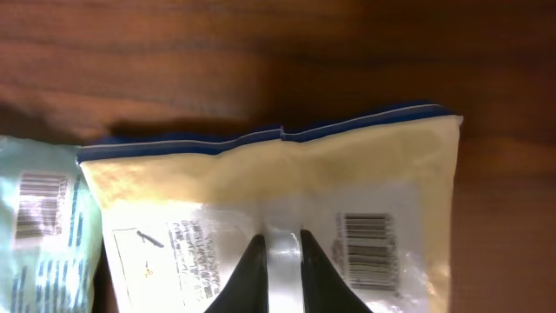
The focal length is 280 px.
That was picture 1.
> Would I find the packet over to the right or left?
Left.
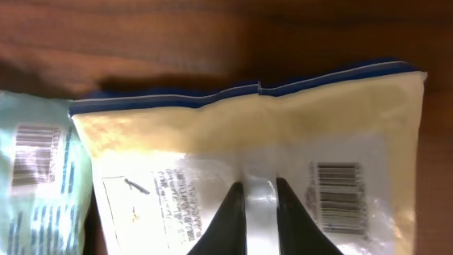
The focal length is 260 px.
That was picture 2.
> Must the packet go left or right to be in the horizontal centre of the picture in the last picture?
Right.
